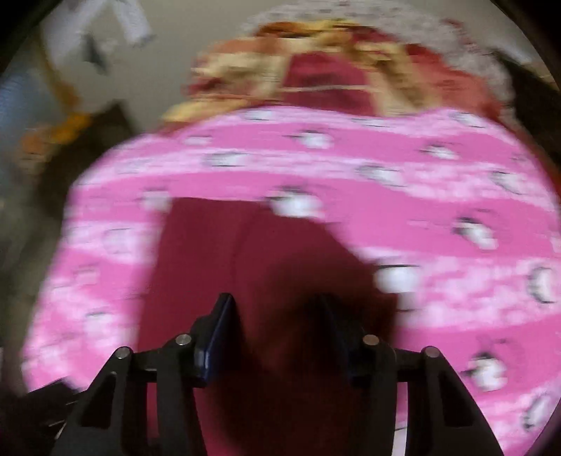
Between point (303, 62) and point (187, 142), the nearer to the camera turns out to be point (187, 142).
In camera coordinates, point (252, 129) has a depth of 12 inches.
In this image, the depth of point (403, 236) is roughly 7 inches.
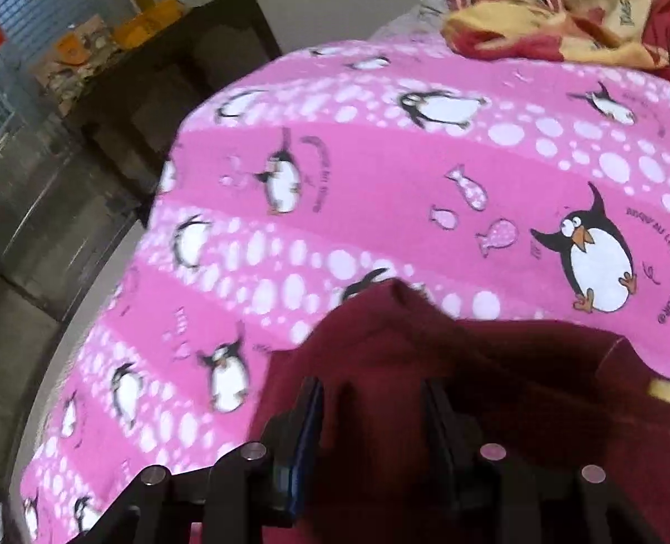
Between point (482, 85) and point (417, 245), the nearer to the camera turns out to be point (417, 245).
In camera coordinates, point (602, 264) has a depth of 5 inches.
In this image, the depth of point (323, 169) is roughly 8 inches.
